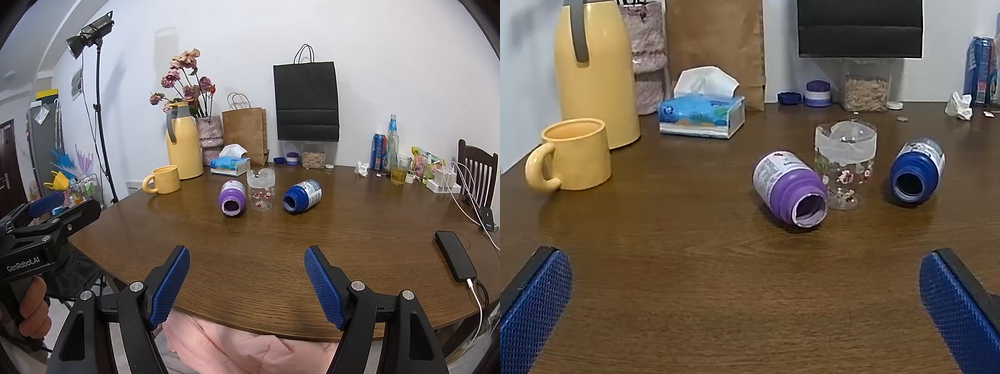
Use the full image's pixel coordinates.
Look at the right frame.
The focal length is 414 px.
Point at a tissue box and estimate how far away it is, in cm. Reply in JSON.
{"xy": [702, 112], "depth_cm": 70.6}
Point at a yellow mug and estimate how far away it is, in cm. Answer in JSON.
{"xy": [574, 155], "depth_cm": 51.2}
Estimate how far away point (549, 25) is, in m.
0.910
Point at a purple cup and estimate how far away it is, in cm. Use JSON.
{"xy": [789, 188], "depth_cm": 41.5}
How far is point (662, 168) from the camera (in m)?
0.603
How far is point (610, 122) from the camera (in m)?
0.656
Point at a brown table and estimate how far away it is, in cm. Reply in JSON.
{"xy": [714, 307], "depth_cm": 32.2}
